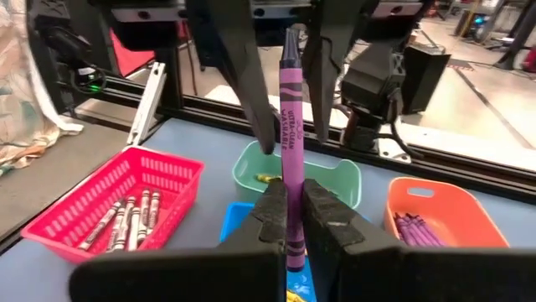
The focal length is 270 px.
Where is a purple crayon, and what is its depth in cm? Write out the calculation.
Pixel: (291, 78)
Edges: (289, 28), (295, 271)
Span in the image = sqrt((295 - 289)**2 + (271 - 28)**2) = 243 px
Actual span ~ 8.8 cm
Depth = focal length * actual span / span in the image = 270 * 8.8 / 243 = 9.8 cm
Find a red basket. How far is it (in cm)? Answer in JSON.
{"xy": [140, 169], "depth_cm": 36.8}
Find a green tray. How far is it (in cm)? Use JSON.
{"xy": [339, 179], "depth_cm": 38.0}
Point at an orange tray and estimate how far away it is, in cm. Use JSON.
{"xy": [450, 210], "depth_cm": 34.6}
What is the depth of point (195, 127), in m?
0.514
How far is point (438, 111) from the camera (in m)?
2.435
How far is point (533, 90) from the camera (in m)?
3.090
